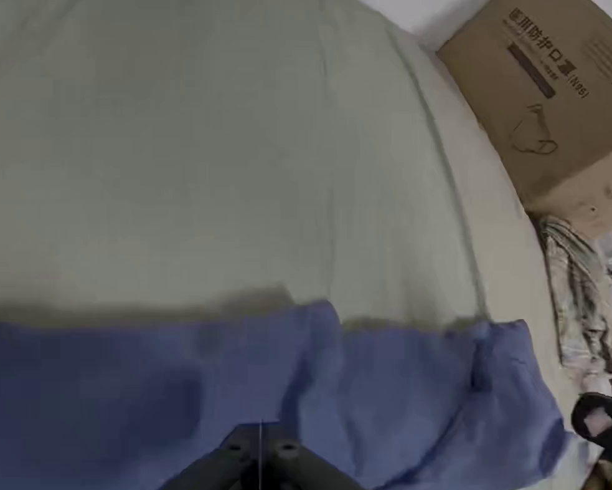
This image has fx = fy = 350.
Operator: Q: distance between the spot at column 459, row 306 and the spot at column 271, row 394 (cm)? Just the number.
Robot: 23
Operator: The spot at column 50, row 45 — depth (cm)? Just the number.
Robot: 18
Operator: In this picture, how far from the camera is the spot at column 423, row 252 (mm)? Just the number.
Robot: 314
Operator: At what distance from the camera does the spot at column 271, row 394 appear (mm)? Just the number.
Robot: 157
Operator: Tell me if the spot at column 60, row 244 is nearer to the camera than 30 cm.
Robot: Yes
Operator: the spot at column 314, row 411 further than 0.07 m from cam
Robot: Yes
